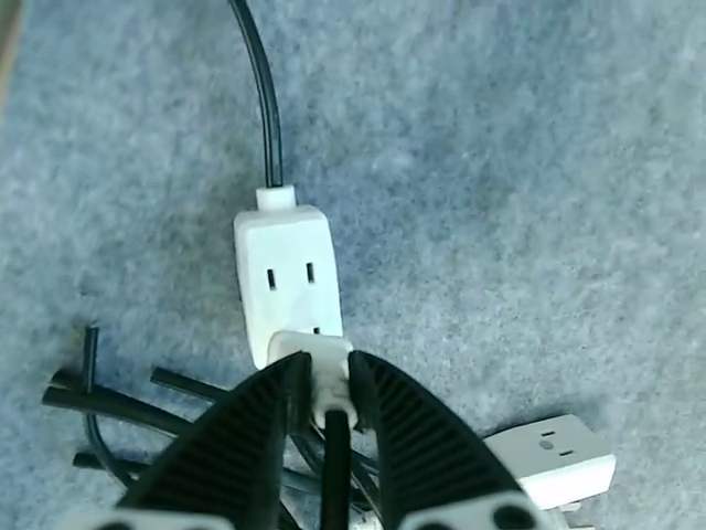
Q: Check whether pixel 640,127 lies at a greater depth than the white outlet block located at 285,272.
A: yes
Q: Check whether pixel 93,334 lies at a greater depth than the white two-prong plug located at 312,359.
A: yes
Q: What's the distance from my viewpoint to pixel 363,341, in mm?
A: 184 mm
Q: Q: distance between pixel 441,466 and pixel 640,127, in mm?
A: 159 mm
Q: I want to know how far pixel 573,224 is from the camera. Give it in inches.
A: 7.6 in
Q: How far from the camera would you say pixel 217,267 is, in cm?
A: 15.7 cm
